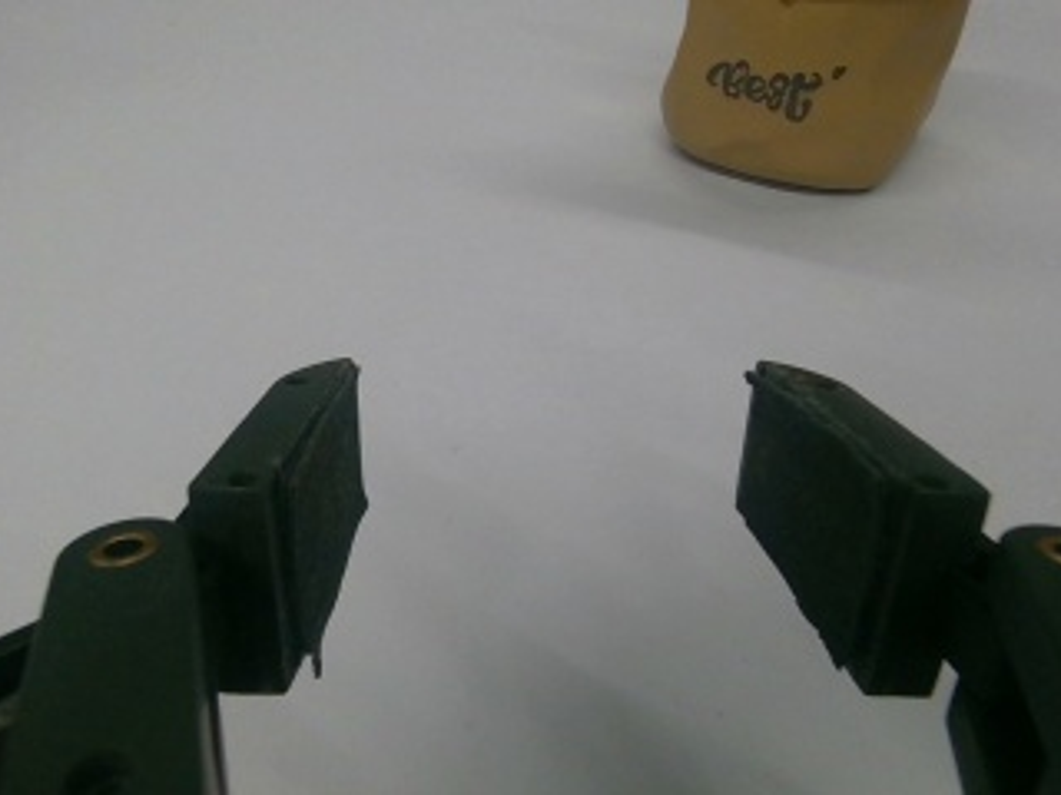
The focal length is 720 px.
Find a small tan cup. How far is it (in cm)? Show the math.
Location: (804, 84)
Endpoints: (664, 96), (933, 96)
Apparent size = 933 − 664 = 269 px
Actual size ≈ 7.7 cm
Depth = focal length × actual size / apparent size = 720 × 7.7 / 269 = 20.6 cm
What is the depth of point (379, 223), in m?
0.246
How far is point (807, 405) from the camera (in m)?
0.086
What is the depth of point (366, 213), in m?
0.251
